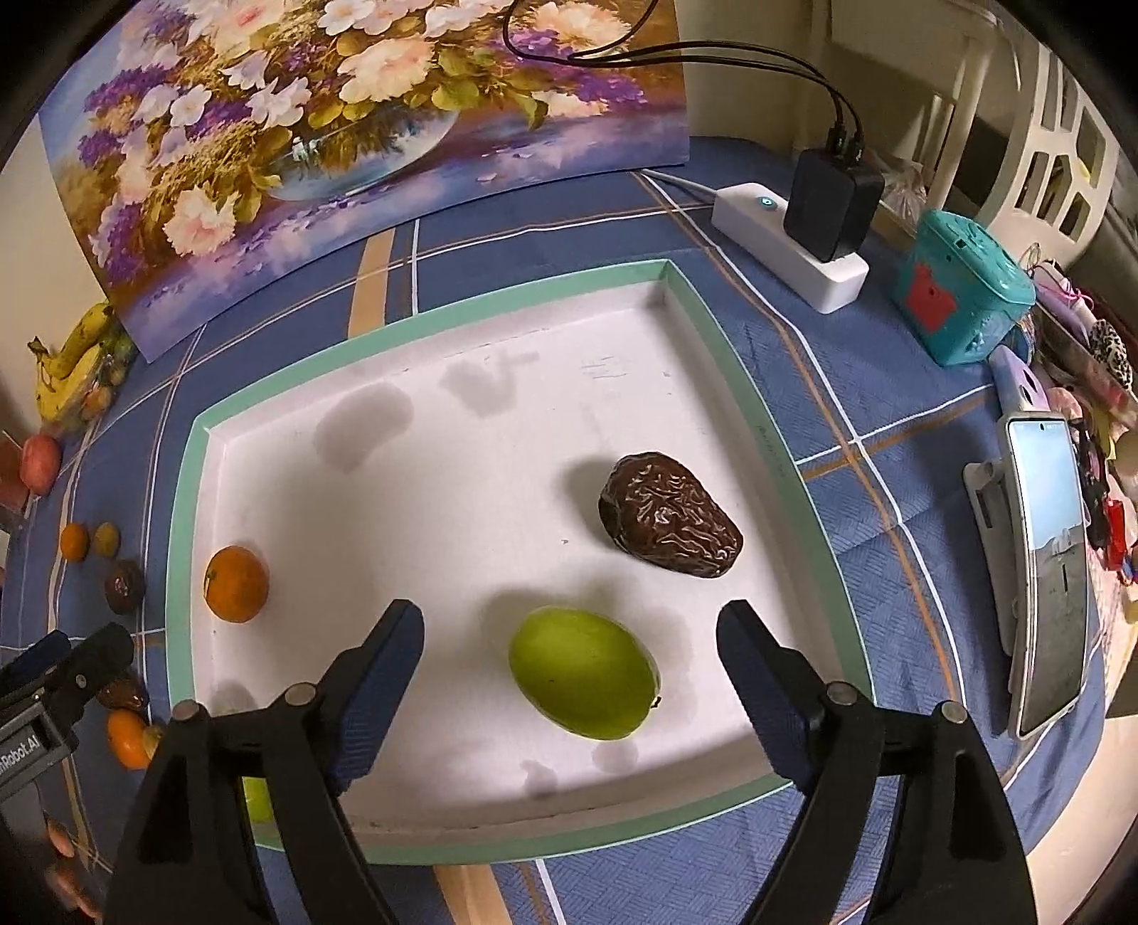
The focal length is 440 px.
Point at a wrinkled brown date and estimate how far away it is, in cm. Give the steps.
Pixel: (658, 511)
Edges: (650, 562), (693, 475)
Apparent size = √((693 - 650)² + (562 - 475)²) = 97 px
Actual size ≈ 3.4 cm
Depth = focal length · actual size / apparent size = 440 · 3.4 / 97 = 15.4 cm
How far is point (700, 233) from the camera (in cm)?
26.1
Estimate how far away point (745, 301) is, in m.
0.226
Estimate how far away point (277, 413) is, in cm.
21.2
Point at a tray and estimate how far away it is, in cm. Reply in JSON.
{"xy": [432, 460], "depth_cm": 19.4}
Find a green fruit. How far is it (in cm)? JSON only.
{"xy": [578, 666], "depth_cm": 12.0}
